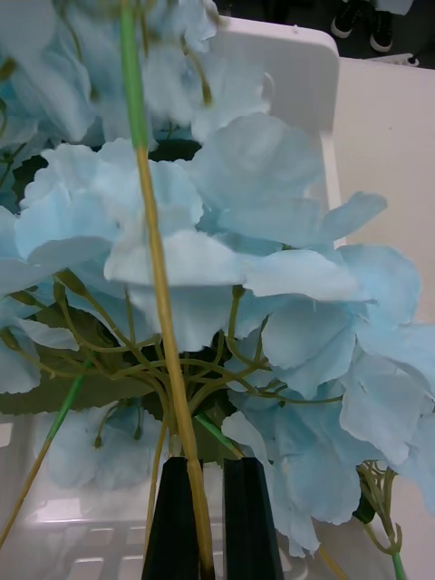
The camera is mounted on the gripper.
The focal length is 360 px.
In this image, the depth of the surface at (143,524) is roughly 24 centimetres.
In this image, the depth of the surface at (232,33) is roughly 25 centimetres.
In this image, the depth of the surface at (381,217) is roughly 37 centimetres.
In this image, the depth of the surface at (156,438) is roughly 25 centimetres.
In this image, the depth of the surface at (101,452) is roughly 24 centimetres.
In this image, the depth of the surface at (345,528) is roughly 27 centimetres.
